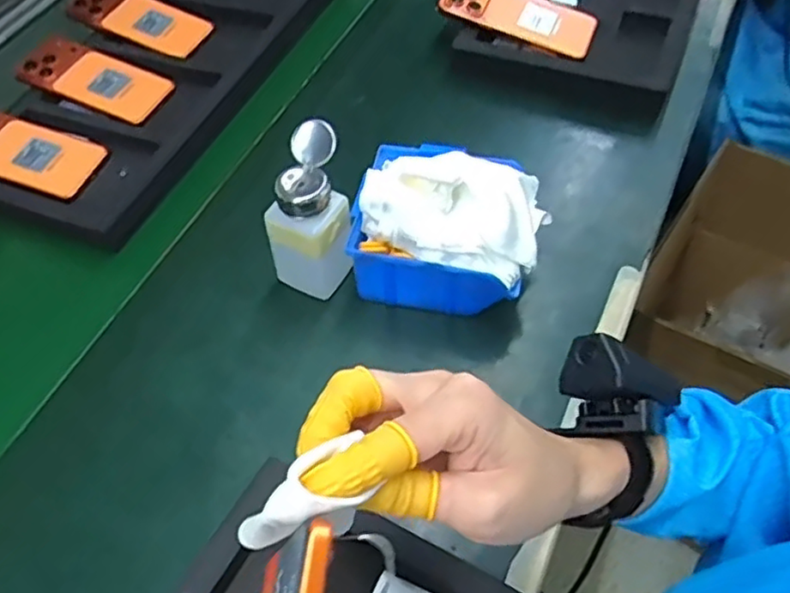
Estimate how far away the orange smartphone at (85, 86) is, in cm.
71.3
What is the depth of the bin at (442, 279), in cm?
52.8
